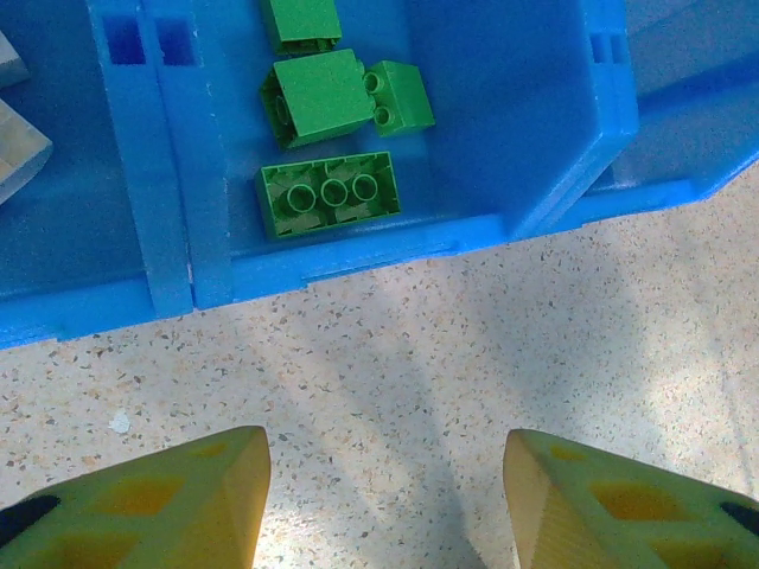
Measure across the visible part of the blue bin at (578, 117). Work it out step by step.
Real size ≈ 35.0 cm
Edges: (40, 173), (735, 173)
Apparent size = 735 − 40 = 695 px
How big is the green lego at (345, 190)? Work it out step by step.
Real size ≈ 6.5 cm
Edges: (260, 204), (395, 182)
Apparent size = √((395 − 260)² + (204 − 182)²) = 137 px
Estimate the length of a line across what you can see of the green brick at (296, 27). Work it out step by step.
Real size ≈ 3.4 cm
Edges: (267, 27), (339, 27)
Apparent size = 339 − 267 = 72 px
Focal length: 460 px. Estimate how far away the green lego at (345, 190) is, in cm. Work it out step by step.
Depth = focal length × real size ÷ apparent size = 460 × 6.5 ÷ 137 = 21.8 cm
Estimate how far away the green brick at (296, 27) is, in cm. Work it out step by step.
Depth = focal length × real size ÷ apparent size = 460 × 3.4 ÷ 72 = 21.7 cm
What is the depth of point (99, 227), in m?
0.19
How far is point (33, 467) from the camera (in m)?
0.18
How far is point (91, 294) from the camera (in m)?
0.15
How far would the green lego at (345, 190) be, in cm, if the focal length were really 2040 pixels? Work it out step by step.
Depth = focal length × real size ÷ apparent size = 2040 × 6.5 ÷ 137 = 96.8 cm
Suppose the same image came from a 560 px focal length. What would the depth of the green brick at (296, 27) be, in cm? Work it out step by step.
Depth = focal length × real size ÷ apparent size = 560 × 3.4 ÷ 72 = 26.4 cm
